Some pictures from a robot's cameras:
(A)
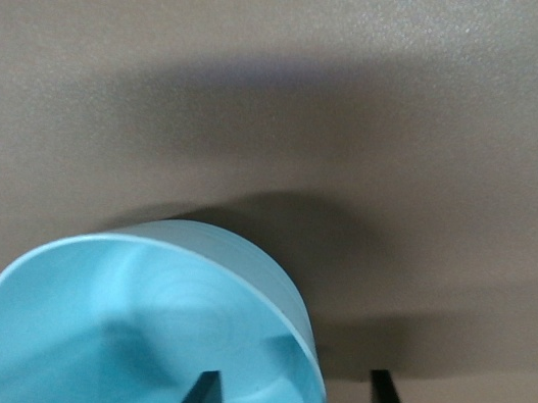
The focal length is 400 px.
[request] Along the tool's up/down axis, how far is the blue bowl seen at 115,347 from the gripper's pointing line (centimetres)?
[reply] Up 1.4cm
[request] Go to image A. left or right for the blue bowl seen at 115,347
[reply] Left
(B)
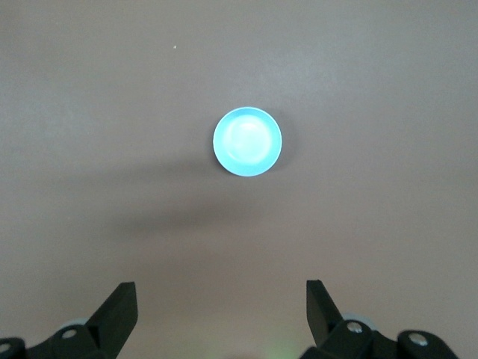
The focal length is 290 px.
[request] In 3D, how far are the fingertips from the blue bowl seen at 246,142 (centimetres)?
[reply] Roughly 39.8cm
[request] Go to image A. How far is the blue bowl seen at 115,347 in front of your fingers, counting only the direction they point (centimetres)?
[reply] Roughly 1.1cm
